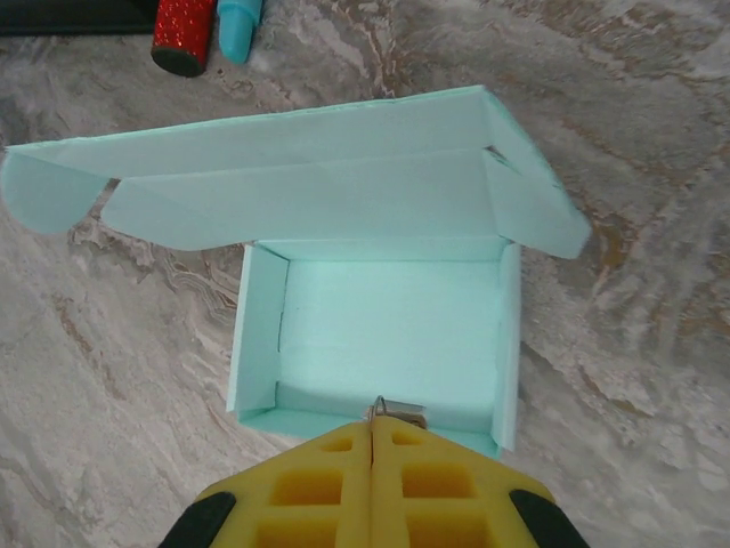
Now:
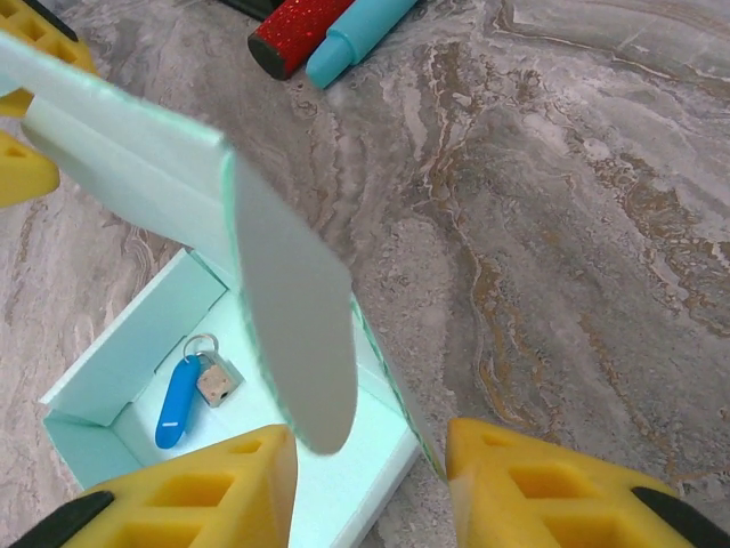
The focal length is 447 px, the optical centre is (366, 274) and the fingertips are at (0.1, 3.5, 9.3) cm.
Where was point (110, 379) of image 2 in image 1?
[257, 370]
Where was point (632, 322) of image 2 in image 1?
[598, 103]
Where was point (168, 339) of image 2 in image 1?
[273, 321]
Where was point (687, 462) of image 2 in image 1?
[681, 171]
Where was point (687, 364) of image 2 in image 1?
[648, 110]
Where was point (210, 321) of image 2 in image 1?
[295, 289]
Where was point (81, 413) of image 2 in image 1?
[255, 405]
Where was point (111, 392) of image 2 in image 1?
[263, 380]
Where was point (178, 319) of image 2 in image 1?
[271, 301]
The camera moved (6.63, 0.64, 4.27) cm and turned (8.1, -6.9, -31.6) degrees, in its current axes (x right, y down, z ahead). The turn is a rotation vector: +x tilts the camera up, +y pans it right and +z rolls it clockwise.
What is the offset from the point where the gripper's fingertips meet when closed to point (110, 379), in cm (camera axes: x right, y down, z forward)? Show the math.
In image 1: (257, 370)
Lens distortion: small
With the camera's turn undone = (257, 370) rotated by (-8.1, 6.9, 31.6) degrees = (257, 373)
Disparity in x = 257 - 110 = 147 px
Pixels from centre = 257 - 366 = -109 px
Depth = (focal length · move right - pixels from centre · move ahead) / disparity = (447 · 6.63 - (-109) · 4.27) / 147 = (2963.61 - (-465.43)) / 147 = 3429.04 / 147 = 23.3 cm
Right of the camera ≈ -13.5 cm
Down from the camera ≈ 5.5 cm
From the fingertips = (right, down, depth) - fingertips = (-13.5, 5.5, 23.3) - (0.1, 3.5, 9.3) = (-13.6, 2.0, 14.0) cm
If I closed now, would that point be between the fingertips? no
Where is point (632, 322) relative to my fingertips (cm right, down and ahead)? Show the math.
In image 1: (598, 103)
Lens distortion: small
With the camera's turn undone = (598, 103) rotated by (-8.1, 6.9, 31.6) degrees = (706, 326)
Disparity in x = 706 - 632 = 74 px
Pixels from centre = 706 - 366 = 340 px
Depth = (focal length · move right - pixels from centre · move ahead) / disparity = (447 · 6.63 - 340 · 4.27) / 74 = (2963.61 - 1451.8) / 74 = 1511.81 / 74 = 20.4 cm
Right of the camera ≈ 12.3 cm
Down from the camera ≈ 2.2 cm
From the fingertips = (right, down, depth) - fingertips = (12.3, 2.2, 20.4) - (0.1, 3.5, 9.3) = (12.2, -1.3, 11.1) cm
If I closed now, would that point be between the fingertips? no
